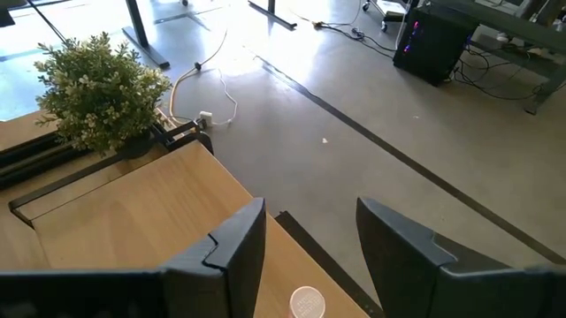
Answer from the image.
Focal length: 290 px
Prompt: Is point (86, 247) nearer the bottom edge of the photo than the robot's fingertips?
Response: yes

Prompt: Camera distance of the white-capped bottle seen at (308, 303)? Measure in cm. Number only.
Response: 21.0

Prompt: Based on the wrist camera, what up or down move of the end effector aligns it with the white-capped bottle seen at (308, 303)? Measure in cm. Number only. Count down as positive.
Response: 11.8

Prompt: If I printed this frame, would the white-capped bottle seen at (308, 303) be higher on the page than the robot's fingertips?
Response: no

